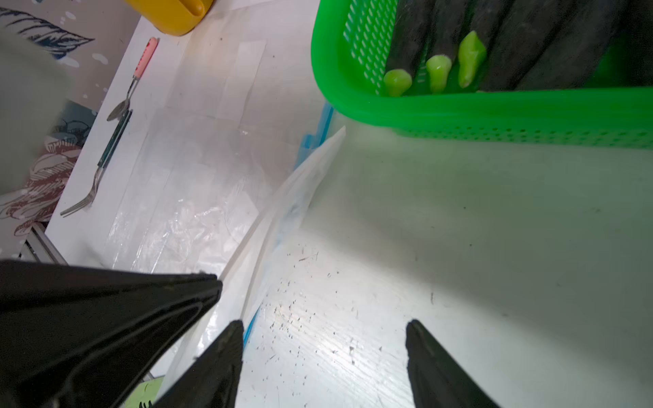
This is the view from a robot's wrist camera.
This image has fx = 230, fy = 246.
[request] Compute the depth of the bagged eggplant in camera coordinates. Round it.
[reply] Not in the image
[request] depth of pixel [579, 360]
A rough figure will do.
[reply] 146 mm
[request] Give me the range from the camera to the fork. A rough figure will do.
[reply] 440 mm
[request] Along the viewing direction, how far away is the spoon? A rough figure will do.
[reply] 454 mm
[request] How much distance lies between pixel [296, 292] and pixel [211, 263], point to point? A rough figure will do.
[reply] 125 mm
